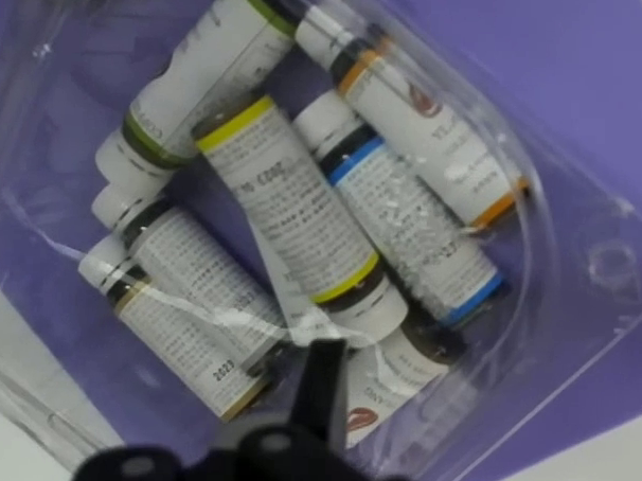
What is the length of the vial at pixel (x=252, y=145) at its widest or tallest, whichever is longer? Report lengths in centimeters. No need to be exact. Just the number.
8
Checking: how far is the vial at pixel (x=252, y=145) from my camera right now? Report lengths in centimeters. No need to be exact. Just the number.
21
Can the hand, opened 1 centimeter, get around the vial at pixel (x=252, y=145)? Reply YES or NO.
NO
